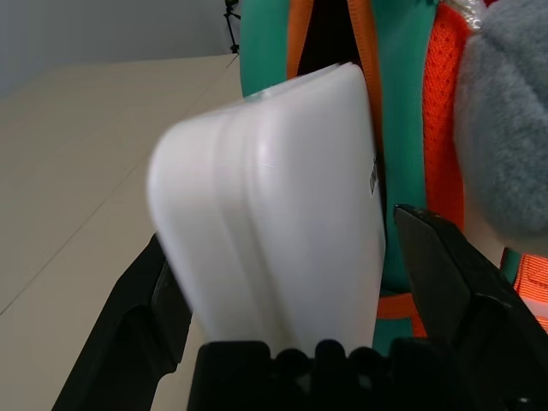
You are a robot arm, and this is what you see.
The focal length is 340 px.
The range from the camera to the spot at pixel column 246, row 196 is 0.072 m.
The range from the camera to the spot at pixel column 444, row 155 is 0.128 m.
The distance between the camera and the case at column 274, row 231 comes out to 0.075 m.
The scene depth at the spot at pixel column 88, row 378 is 0.063 m.
